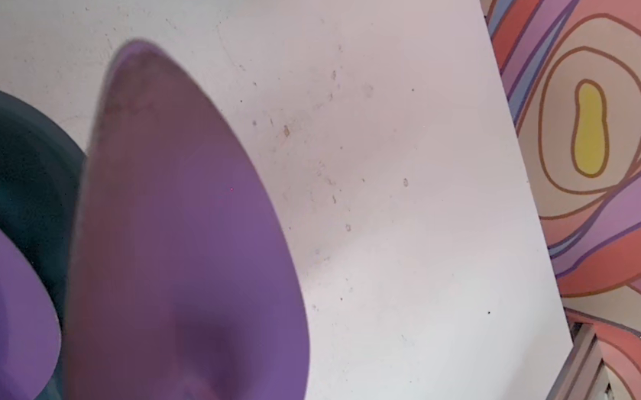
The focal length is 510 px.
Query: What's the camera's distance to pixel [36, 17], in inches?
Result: 7.8 inches
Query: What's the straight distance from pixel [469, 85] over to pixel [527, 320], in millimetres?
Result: 213 millimetres
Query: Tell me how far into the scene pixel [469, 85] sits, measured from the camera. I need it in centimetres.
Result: 50.1 centimetres
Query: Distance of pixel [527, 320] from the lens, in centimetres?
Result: 54.1 centimetres
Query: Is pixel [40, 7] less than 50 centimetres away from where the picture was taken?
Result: yes
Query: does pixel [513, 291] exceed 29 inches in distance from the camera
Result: no
